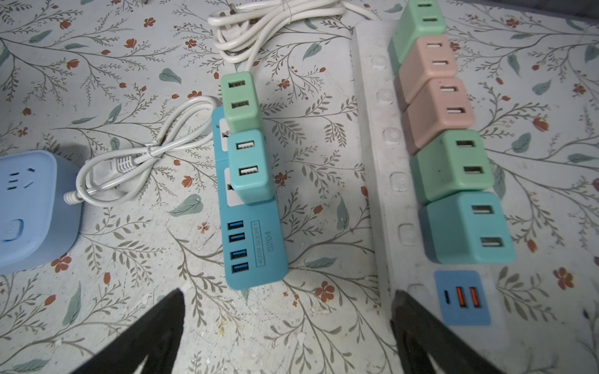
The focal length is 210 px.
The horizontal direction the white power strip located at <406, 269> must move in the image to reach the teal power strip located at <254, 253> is left.
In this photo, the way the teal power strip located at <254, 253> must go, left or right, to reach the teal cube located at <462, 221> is right.
